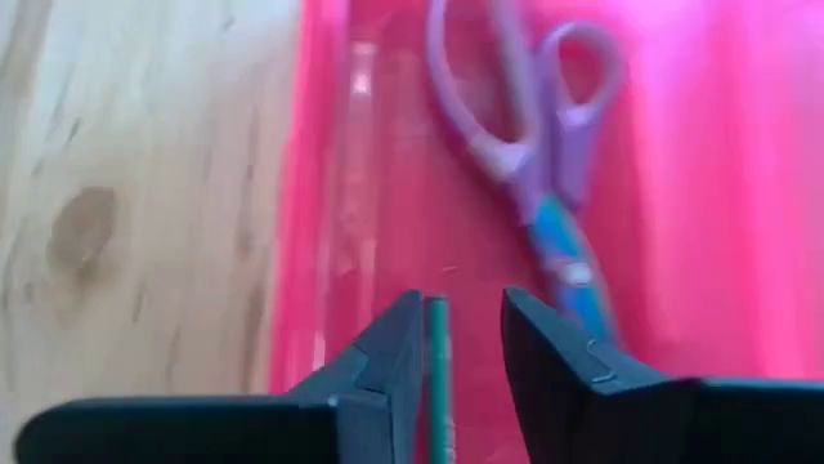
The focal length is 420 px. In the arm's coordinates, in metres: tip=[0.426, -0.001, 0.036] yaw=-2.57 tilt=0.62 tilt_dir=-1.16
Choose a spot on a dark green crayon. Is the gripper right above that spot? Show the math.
Dark green crayon: pixel (437, 374)
Going straight down, the gripper lands at: (440, 314)
Error right in the image ≈ -0.002 m
Error up in the image ≈ -0.019 m
Image right, in the arm's axes = (cos(yaw), sin(yaw)) = (cos(-2.57), sin(-2.57)) = (-0.841, -0.541)
Image up, in the arm's axes = (-sin(yaw), cos(yaw)) = (0.541, -0.841)
Move = error right * image right + error up * image up = -0.002 * (-0.841, -0.541) + (-0.019) * (0.541, -0.841) = (-0.009, 0.017) m
New position = tip + move = (0.426, -0.001) + (-0.009, 0.017) = (0.417, 0.016) m
Length of the move = sqrt((-0.009)^2 + 0.017^2) = 0.019 m
Lined up (within 0.02 m)? 0.019 < 0.02, so yes
